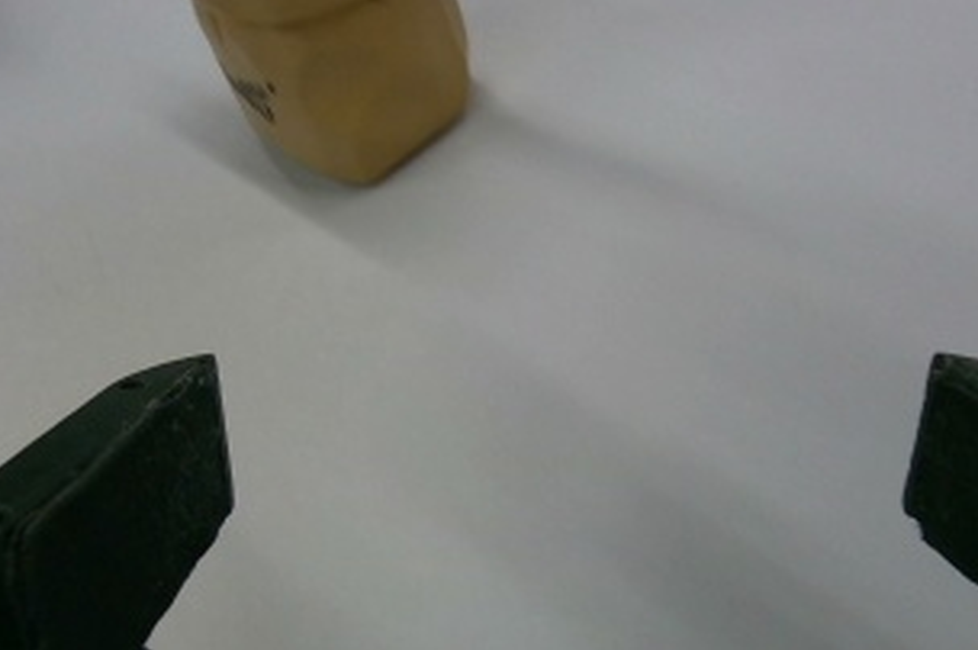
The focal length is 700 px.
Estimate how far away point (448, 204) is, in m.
0.214
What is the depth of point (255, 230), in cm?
22.1
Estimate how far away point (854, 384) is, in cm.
16.1
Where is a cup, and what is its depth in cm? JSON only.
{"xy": [326, 53], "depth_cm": 18.0}
